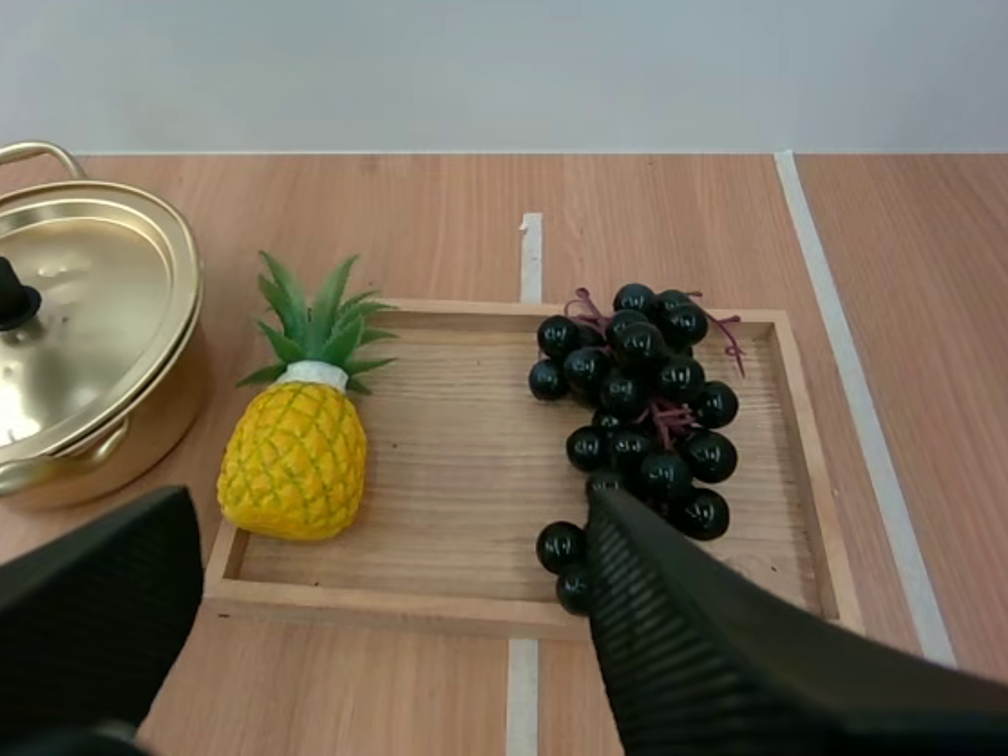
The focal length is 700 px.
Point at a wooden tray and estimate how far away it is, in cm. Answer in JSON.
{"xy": [469, 471], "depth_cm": 32.8}
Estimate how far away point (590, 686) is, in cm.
27.8
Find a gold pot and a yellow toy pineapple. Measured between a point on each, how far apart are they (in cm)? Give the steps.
Gold pot: pixel (46, 407), depth ≈ 28.7 cm
Yellow toy pineapple: pixel (292, 476), depth ≈ 27.2 cm
Offset in the image plane ≈ 10.9 cm
Depth offset = 28.7 - 27.2 = 1.5 cm
Distance = sqrt(offset in the image plane^2 + depth offset^2) = sqrt(10.9^2 + 1.5^2) = 11.0 cm
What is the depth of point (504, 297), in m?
0.401
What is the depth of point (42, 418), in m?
0.284
